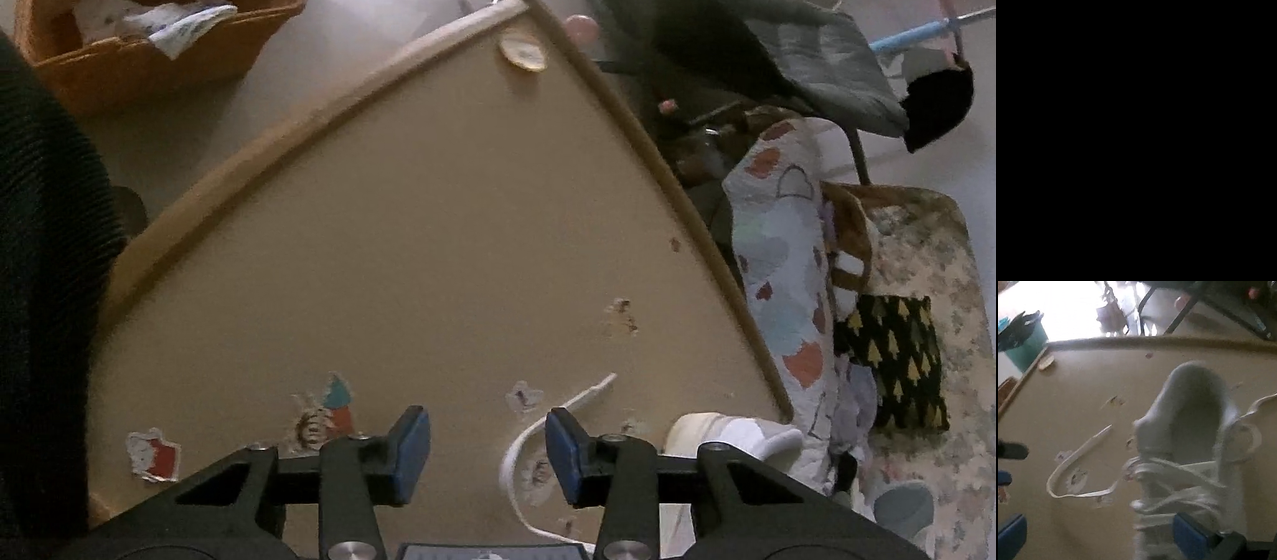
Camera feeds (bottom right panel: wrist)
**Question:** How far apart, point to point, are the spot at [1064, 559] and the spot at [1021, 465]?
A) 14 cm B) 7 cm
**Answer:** A)

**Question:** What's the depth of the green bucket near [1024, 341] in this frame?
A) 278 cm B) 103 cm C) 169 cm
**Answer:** B)

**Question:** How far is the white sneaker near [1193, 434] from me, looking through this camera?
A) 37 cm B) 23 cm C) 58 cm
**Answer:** B)

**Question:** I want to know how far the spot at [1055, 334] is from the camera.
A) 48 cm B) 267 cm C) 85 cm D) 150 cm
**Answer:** D)

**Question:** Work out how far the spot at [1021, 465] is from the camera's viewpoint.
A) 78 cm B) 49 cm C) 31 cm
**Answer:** C)

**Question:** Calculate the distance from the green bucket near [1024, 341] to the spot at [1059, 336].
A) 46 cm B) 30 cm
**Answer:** A)

